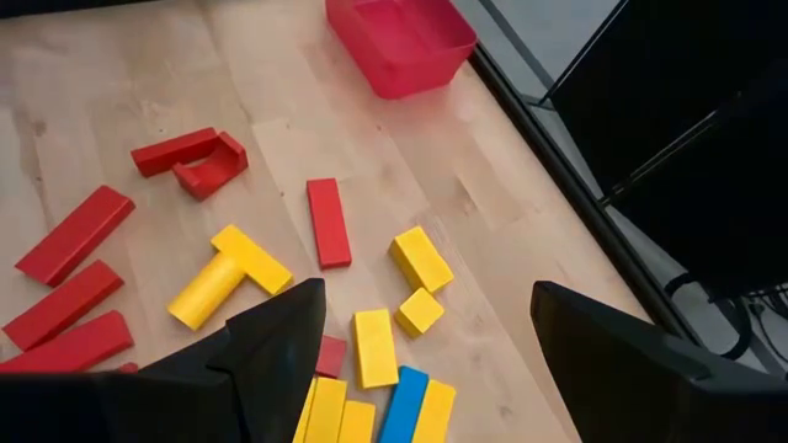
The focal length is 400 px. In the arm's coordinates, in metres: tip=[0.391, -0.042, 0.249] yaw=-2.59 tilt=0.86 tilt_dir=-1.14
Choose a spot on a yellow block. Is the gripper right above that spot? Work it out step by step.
Yellow block: at (376, 355)
Going straight down, the gripper lands at: (369, 384)
Offset right in the picture ~ 0.004 m
Offset up in the picture ~ 0.022 m
Picture right, in the arm's axes = (cos(yaw), sin(yaw)) = (cos(-2.59), sin(-2.59)) = (-0.852, -0.524)
Picture up, in the arm's axes = (-sin(yaw), cos(yaw)) = (0.524, -0.852)
Move = offset right * picture right + offset up * picture up = 0.004 * (-0.852, -0.524) + 0.022 * (0.524, -0.852) = (0.008, -0.021) m
Target = tip + move = (0.391, -0.042) + (0.008, -0.021) = (0.399, -0.063) m
Distance to move = sqrt(0.008**2 + (-0.021)**2) = 0.022 m
Lined up (within 0.02 m)? 0.022 >= 0.02, so no
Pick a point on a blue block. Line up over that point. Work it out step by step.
Blue block: at (406, 400)
Going straight down, the gripper lands at: (369, 384)
Offset right in the picture ~ 0.032 m
Offset up in the picture ~ -0.010 m
Picture right, in the arm's axes = (cos(yaw), sin(yaw)) = (cos(-2.59), sin(-2.59)) = (-0.852, -0.524)
Picture up, in the arm's axes = (-sin(yaw), cos(yaw)) = (0.524, -0.852)
Move = offset right * picture right + offset up * picture up = 0.032 * (-0.852, -0.524) + (-0.010) * (0.524, -0.852) = (-0.033, -0.008) m
Target = tip + move = (0.391, -0.042) + (-0.033, -0.008) = (0.358, -0.050) m
Distance to move = sqrt((-0.033)**2 + (-0.008)**2) = 0.034 m
Lined up already (within 0.02 m)? 0.034 >= 0.02, so no
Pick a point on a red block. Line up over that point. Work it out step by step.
Red block: at (75, 238)
Going straight down, the gripper lands at: (369, 384)
Offset right in the picture ~ -0.251 m
Offset up in the picture ~ 0.107 m
Picture right, in the arm's axes = (cos(yaw), sin(yaw)) = (cos(-2.59), sin(-2.59)) = (-0.852, -0.524)
Picture up, in the arm's axes = (-sin(yaw), cos(yaw)) = (0.524, -0.852)
Move = offset right * picture right + offset up * picture up = -0.251 * (-0.852, -0.524) + 0.107 * (0.524, -0.852) = (0.270, 0.040) m
Target = tip + move = (0.391, -0.042) + (0.270, 0.040) = (0.661, -0.002) m
Distance to move = sqrt(0.270**2 + 0.040**2) = 0.273 m
Lined up already (within 0.02 m)? 0.273 >= 0.02, so no
